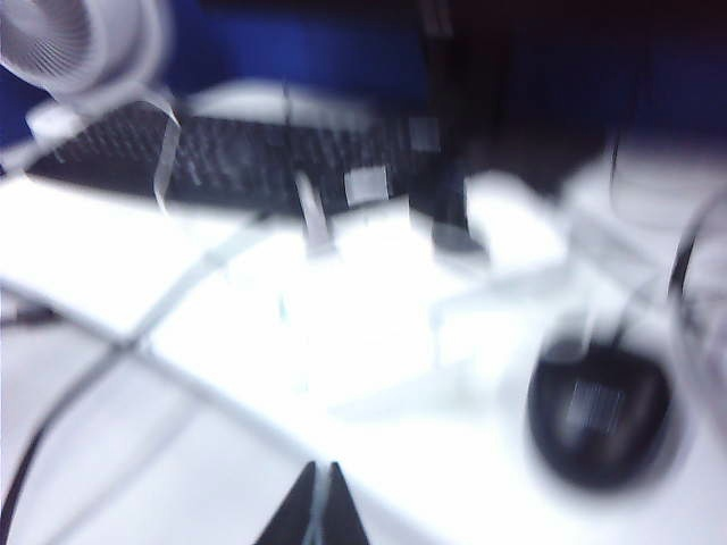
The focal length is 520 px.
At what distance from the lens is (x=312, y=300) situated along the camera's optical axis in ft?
1.014

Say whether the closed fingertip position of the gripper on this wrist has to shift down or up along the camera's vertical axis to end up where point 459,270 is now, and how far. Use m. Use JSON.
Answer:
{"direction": "up", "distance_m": 0.037}

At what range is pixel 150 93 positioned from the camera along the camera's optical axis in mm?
779

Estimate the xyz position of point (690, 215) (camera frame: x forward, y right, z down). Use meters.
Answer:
(0.396, 0.244, -0.042)

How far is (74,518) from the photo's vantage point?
0.980ft

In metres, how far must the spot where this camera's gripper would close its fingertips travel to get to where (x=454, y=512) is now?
0.154

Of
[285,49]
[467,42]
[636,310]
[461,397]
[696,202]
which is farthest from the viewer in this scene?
[285,49]

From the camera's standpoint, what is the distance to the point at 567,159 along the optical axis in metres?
0.471

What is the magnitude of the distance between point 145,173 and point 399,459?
37.7 cm

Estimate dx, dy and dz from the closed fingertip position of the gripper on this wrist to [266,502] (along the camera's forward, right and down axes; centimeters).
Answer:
(19.9, -5.0, 9.4)

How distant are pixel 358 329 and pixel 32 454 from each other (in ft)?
0.764

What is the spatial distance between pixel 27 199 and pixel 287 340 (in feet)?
1.237

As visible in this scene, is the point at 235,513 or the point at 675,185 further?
the point at 675,185

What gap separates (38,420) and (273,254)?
19.8 cm

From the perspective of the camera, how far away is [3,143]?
76.5cm

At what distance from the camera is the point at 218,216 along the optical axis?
46.0cm

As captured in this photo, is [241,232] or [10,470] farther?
[241,232]

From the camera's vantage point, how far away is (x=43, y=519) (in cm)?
29.9

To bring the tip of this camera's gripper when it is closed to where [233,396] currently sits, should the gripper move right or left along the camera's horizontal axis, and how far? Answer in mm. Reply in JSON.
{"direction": "left", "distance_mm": 70}

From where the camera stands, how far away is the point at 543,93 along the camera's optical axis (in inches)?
21.22

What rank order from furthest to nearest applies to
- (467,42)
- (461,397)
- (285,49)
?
(285,49), (467,42), (461,397)

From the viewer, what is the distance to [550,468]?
0.738 feet

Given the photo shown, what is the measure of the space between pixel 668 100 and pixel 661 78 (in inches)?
0.86

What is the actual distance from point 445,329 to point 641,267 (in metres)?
0.145

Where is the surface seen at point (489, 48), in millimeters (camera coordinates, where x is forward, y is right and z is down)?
(462, 106, -198)

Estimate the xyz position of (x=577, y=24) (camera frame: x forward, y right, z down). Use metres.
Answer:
(0.375, 0.150, -0.178)

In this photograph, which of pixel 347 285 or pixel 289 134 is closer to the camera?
pixel 347 285
